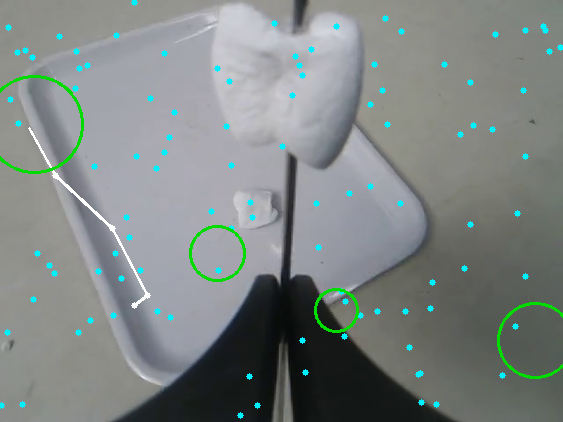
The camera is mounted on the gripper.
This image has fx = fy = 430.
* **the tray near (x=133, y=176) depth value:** 279 millimeters
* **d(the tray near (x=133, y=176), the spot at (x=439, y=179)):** 205 millimeters
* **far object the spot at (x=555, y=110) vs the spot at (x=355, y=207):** the spot at (x=555, y=110)
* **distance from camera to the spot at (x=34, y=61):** 323 millimeters
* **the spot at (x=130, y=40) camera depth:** 333 millimeters
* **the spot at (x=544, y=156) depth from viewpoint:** 317 millimeters
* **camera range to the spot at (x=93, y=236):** 254 millimeters
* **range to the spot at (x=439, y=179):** 299 millimeters
